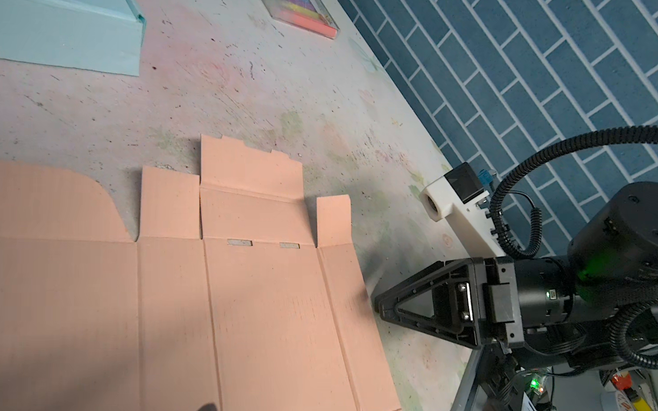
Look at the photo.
The blank seen at [256, 320] closer than 51 centimeters to the lens? Return a boolean.
true
What's the depth of the point at [81, 361] in this frame? Use a full sentence.
The depth of the point at [81, 361] is 15.4 centimeters.
Estimate the distance between the camera and the point at [141, 32]. Use a full sentence.
The camera is separated from the point at [141, 32] by 25.2 centimeters.
Which one is more in the foreground, the point at [493, 159] or the point at [17, 17]? Use a full sentence.
Of the two, the point at [493, 159] and the point at [17, 17], the one nearest the camera is the point at [17, 17].
Give the 3D distance separating the point at [493, 159] and the blank seen at [256, 320]. Use a full sentence.
In the real scene, the point at [493, 159] and the blank seen at [256, 320] are separated by 61.2 centimeters, point to point.
Determine whether the point at [535, 269] is positioned at a distance of less than 40 centimeters from the camera. Return a boolean.
true
Compute the depth of the point at [368, 342] in camera coordinates. Use a full sentence.
The depth at the point at [368, 342] is 26.1 centimeters.
